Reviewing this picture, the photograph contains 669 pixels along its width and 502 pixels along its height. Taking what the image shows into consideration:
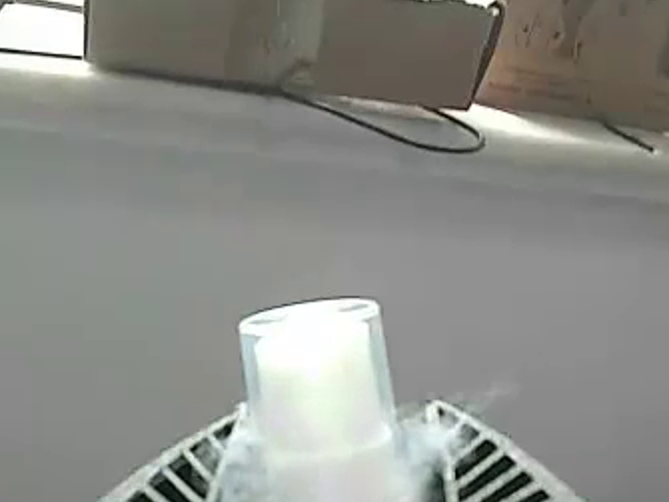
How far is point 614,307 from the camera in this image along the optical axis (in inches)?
23.11

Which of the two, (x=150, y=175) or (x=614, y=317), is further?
(x=614, y=317)

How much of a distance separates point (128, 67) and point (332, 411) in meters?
0.345

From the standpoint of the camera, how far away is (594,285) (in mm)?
577

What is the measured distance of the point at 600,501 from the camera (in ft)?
2.099

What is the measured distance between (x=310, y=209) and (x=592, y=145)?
0.171 meters

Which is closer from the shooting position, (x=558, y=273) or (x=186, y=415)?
(x=186, y=415)

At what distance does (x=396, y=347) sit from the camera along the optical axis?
0.543 m

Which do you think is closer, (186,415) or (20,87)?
(20,87)

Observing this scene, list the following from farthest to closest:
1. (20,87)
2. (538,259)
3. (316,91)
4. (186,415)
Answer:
(538,259), (186,415), (316,91), (20,87)

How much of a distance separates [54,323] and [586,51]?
1.170 feet

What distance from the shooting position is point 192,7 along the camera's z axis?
0.419 m

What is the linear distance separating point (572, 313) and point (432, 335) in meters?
0.097

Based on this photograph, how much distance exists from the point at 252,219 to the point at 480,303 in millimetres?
157

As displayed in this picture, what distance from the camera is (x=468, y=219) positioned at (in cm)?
53.2

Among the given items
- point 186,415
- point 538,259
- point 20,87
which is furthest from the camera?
point 538,259

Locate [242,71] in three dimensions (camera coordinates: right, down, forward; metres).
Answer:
(-0.044, -0.086, 0.439)

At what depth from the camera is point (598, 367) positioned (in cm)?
59.9

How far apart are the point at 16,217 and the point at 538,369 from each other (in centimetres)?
33.3

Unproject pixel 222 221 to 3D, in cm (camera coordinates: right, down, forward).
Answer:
(-6.0, -1.6, 48.2)

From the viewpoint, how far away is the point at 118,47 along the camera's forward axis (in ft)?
1.382

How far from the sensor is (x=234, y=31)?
16.83 inches

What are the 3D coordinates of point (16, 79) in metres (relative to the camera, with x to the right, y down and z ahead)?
(-0.143, -0.077, 0.409)
